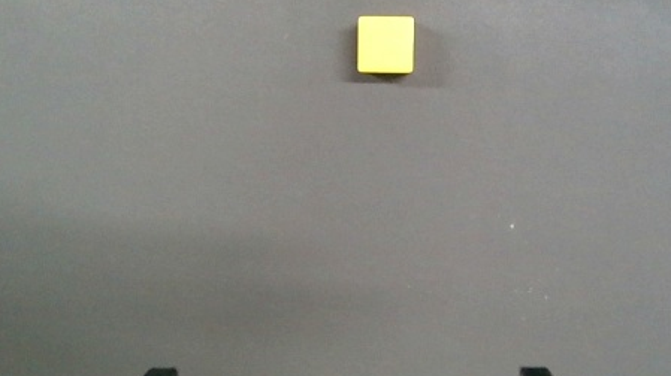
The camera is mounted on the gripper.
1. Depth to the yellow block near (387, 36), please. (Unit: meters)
It's about 0.519 m away.
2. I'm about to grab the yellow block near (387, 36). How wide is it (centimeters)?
I'd put it at 5.0 cm.
